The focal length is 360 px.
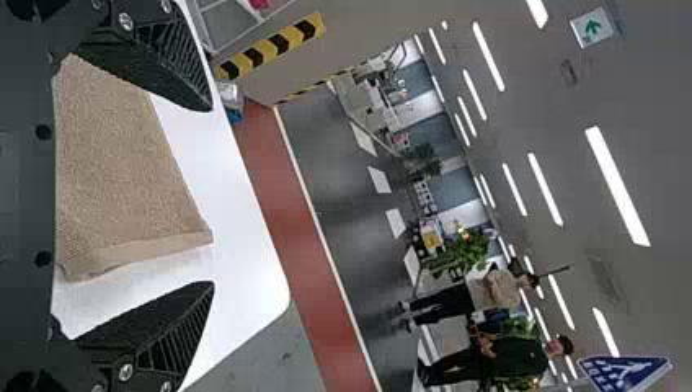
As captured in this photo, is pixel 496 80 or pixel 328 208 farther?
pixel 496 80

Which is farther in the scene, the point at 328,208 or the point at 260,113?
the point at 328,208

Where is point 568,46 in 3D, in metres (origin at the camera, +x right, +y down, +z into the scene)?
(2.083, -1.417, 3.365)

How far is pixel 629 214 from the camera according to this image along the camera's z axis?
3405 mm

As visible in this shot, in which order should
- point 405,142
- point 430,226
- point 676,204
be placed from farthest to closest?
point 405,142 > point 430,226 > point 676,204

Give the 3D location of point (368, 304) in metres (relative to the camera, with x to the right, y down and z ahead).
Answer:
(0.172, 1.135, 3.650)

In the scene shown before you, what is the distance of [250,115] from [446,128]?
1090.8 cm

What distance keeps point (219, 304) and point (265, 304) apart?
0.09 metres

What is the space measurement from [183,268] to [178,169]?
10.8 centimetres

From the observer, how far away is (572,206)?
5.02 m

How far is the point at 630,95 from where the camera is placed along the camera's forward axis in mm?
2749

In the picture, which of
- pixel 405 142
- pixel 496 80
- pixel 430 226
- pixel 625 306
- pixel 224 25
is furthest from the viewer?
pixel 405 142

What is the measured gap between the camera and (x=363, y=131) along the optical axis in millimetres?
8189

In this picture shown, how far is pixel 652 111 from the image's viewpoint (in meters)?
2.60

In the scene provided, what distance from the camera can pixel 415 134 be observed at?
41.905 ft

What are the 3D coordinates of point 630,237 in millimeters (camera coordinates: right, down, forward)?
(2917, 451, 3664)

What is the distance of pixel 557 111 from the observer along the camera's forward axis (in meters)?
4.24

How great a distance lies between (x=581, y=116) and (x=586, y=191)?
43.96 inches

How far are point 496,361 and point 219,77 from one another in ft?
13.47

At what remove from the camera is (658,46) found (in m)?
2.30

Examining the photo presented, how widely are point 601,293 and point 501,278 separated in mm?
1805

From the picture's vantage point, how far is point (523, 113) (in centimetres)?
549.1

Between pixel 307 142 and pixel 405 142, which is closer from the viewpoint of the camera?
pixel 307 142
